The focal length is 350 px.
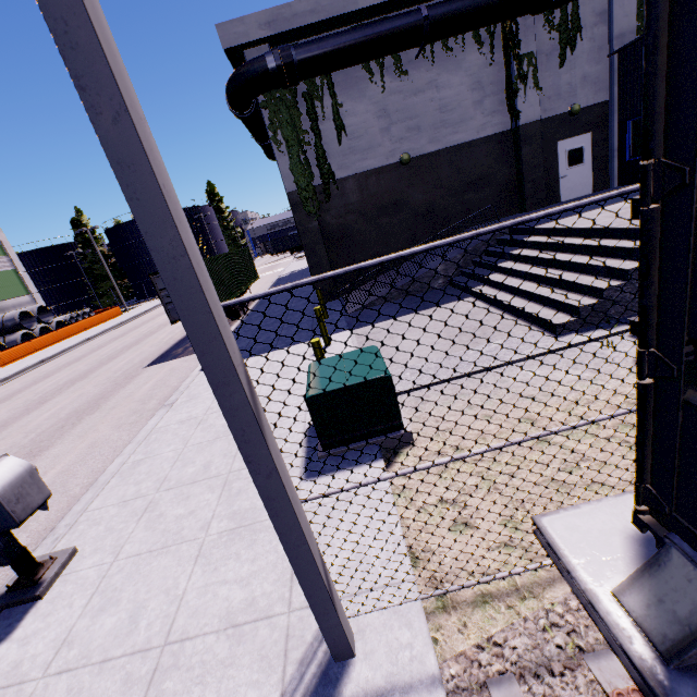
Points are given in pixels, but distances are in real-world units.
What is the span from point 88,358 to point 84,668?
21864 mm

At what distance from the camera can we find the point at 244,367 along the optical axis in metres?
2.10

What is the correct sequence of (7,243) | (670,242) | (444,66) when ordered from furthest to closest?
(7,243) > (444,66) > (670,242)

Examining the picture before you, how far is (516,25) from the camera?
1281 cm

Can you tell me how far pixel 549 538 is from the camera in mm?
1816

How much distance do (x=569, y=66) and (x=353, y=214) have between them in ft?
33.8

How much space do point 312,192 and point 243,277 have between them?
9466 mm

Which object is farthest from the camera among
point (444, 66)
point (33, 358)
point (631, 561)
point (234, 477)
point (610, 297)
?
point (33, 358)

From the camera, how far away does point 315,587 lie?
255cm

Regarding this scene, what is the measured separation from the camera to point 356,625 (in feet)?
10.1

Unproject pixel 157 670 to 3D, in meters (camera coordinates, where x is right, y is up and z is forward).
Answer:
(-1.73, -2.92, 3.16)

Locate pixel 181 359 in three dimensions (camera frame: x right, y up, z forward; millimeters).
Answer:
(-7008, -479, 14609)

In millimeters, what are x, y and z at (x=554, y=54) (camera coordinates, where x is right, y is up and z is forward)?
(8217, 11685, 13875)

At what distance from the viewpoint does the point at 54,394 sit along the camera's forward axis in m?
14.8

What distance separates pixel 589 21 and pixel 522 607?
1999 cm

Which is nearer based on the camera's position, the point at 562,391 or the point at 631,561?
the point at 631,561

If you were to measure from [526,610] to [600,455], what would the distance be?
221cm

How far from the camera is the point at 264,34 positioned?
40.7 feet

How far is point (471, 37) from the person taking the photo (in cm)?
1373

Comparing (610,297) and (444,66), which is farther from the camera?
(444,66)

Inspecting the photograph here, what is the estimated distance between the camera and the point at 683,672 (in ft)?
4.08

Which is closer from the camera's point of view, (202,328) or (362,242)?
(202,328)

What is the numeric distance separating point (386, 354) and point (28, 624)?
7225 mm
